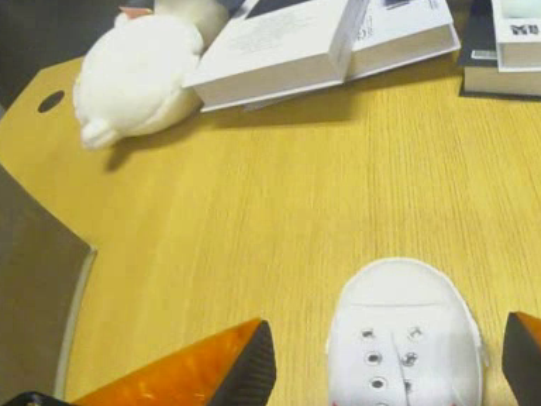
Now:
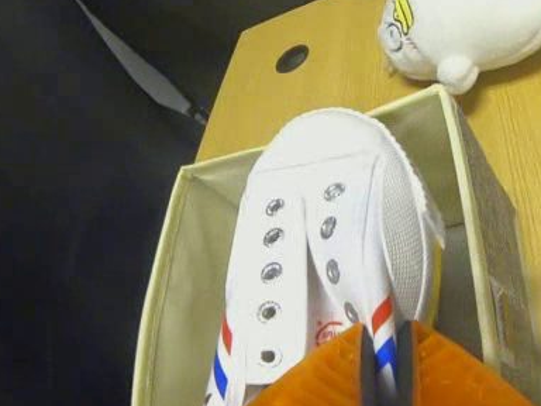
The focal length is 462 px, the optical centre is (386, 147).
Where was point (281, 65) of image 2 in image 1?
[41, 106]
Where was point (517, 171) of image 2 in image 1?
[111, 225]
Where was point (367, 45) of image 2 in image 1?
hidden
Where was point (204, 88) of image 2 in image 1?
hidden
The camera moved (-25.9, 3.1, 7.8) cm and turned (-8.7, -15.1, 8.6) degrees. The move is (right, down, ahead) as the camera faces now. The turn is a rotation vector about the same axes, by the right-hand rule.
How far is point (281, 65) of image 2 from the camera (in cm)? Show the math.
Match in image 1: (41, 106)
Lens distortion: too large to triangulate
Estimated depth ≈ 65.3 cm
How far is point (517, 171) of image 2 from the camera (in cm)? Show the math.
Match in image 1: (111, 225)
Lens distortion: too large to triangulate
Estimated depth ≈ 38.3 cm
